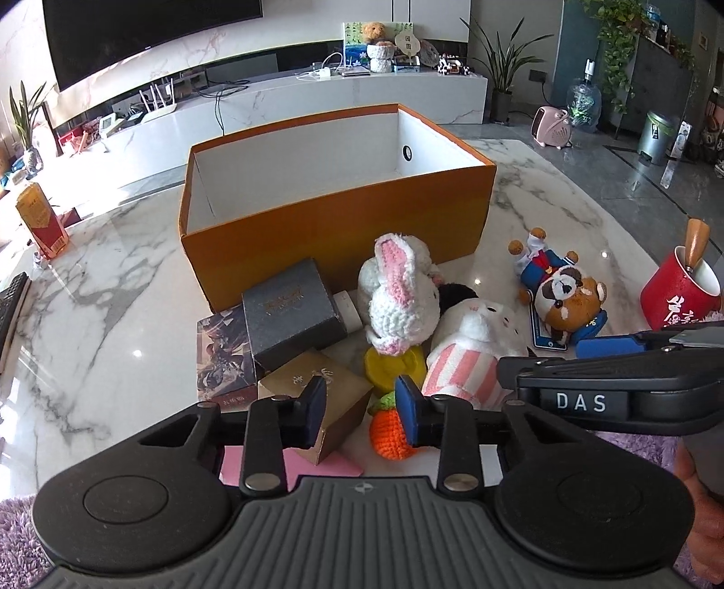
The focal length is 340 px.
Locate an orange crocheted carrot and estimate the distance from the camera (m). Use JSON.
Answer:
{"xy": [387, 434], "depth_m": 0.214}

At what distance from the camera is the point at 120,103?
1270 mm

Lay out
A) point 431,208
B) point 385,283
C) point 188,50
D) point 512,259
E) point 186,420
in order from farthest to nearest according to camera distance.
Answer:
point 188,50 → point 512,259 → point 431,208 → point 385,283 → point 186,420

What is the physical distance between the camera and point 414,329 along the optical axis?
22.2 cm

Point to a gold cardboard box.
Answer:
(326, 398)

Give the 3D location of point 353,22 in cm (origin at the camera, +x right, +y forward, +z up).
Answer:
(-5.1, 133.5, 148.7)

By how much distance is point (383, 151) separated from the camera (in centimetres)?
46.3

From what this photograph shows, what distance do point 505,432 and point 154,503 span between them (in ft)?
0.288

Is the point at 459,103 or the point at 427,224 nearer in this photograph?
the point at 427,224

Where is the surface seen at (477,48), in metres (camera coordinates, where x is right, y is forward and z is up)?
(0.703, 1.550, 1.562)

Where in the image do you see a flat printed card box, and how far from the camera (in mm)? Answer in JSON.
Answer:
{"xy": [221, 358], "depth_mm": 261}

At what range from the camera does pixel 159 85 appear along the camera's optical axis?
1.278 m

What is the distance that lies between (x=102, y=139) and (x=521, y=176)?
188.3 centimetres

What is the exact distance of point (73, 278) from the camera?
379 millimetres

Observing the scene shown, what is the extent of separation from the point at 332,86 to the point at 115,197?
4.171 ft

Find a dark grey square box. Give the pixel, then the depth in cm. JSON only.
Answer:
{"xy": [290, 313], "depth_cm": 25.6}

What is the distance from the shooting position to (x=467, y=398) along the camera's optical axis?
0.193 m

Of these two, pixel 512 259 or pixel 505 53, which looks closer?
pixel 512 259

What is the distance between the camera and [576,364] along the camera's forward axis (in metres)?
0.123

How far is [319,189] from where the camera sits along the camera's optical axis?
46.7cm

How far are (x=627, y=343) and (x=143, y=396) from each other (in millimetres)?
391

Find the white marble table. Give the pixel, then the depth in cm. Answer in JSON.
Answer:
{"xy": [112, 289], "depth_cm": 35.8}

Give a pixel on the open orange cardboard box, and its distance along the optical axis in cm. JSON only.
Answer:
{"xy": [335, 217], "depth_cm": 27.3}
